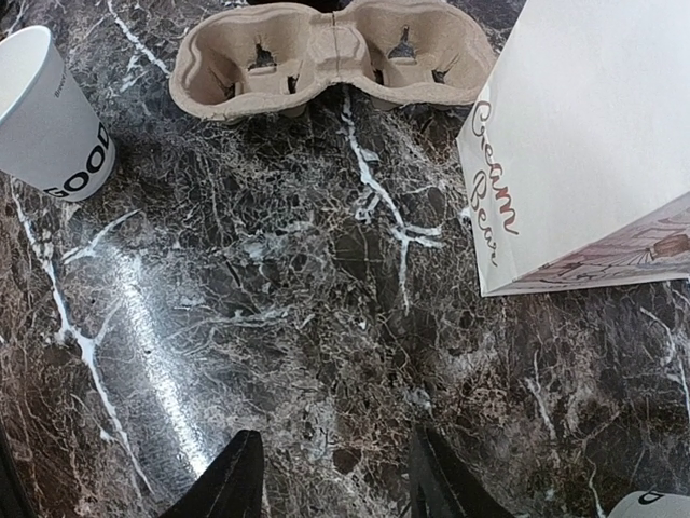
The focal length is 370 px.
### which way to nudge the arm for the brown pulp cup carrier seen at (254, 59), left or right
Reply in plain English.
In the photo, the brown pulp cup carrier seen at (254, 59) is found to the left of the gripper.

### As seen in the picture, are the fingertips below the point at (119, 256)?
Yes.

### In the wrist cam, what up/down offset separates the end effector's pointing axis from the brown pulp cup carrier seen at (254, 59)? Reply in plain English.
In the eye-in-hand camera, the up/down gap between the gripper's aim and the brown pulp cup carrier seen at (254, 59) is 0.117 m up.

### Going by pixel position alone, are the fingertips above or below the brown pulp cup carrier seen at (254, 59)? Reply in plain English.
In the photo, the fingertips are below the brown pulp cup carrier seen at (254, 59).

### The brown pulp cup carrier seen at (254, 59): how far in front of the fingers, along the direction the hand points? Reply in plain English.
To be level with the brown pulp cup carrier seen at (254, 59), the gripper must still advance 0.227 m.

